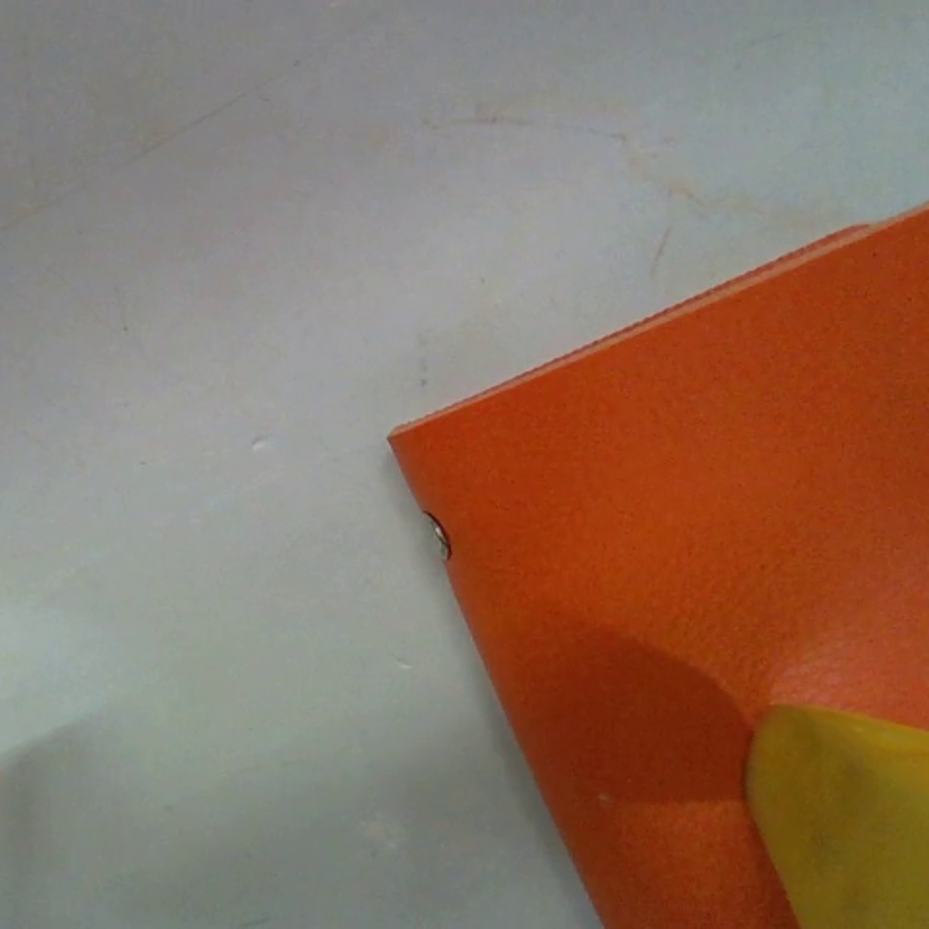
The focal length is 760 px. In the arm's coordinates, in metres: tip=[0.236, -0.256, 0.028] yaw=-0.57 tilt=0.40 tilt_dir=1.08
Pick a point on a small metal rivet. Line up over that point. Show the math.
Small metal rivet: at (440, 537)
Where the gripper would land: (371, 708)
Gap right in the picture ≈ 0.009 m
Gap up in the picture ≈ 0.026 m
Picture right, in the arm's axes = (cos(yaw), sin(yaw)) = (cos(-0.57), sin(-0.57)) = (0.842, -0.540)
Picture up, in the arm's axes = (-sin(yaw), cos(yaw)) = (0.540, 0.842)
Move = gap right · picture right + gap up · picture up = 0.009 · (0.842, -0.540) + 0.026 · (0.540, 0.842) = (0.022, 0.017) m
Target = tip + move = (0.236, -0.256) + (0.022, 0.017) = (0.258, -0.239) m
Distance to move = √(0.022² + 0.017²) = 0.028 m
Lined up already (within 0.02 m)? 0.028 ≥ 0.02, so no
